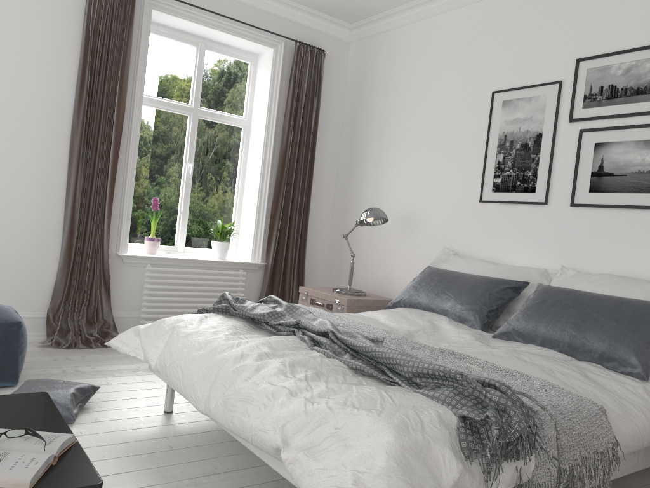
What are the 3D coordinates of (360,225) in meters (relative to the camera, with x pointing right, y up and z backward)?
(0.28, 0.15, -4.43)

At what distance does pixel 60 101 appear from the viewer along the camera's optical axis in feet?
13.3

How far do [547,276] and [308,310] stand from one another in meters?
1.59

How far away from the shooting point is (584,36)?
3566mm

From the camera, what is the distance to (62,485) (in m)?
1.45

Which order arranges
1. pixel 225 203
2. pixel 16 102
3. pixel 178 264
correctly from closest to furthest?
pixel 16 102 < pixel 178 264 < pixel 225 203

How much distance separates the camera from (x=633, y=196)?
10.6 feet

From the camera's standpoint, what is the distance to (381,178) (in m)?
5.02

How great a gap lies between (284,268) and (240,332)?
8.31 ft

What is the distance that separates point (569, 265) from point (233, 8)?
11.1ft

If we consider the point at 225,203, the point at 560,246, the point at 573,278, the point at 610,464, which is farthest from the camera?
the point at 225,203

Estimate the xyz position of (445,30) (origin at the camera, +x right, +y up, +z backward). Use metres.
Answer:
(0.97, 1.72, -4.53)

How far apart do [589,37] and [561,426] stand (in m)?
2.73

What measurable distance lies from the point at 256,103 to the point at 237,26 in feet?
2.37

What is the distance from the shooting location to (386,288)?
4.87 metres

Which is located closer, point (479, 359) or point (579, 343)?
point (479, 359)

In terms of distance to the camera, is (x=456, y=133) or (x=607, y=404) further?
(x=456, y=133)

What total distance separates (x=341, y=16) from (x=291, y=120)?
43.5 inches

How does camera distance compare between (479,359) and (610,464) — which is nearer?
(610,464)

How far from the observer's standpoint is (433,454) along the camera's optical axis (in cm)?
155

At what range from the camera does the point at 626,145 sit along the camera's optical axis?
3.30m

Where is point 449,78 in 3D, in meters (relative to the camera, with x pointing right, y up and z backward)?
(0.98, 1.31, -4.46)

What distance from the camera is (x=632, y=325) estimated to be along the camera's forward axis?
263 cm
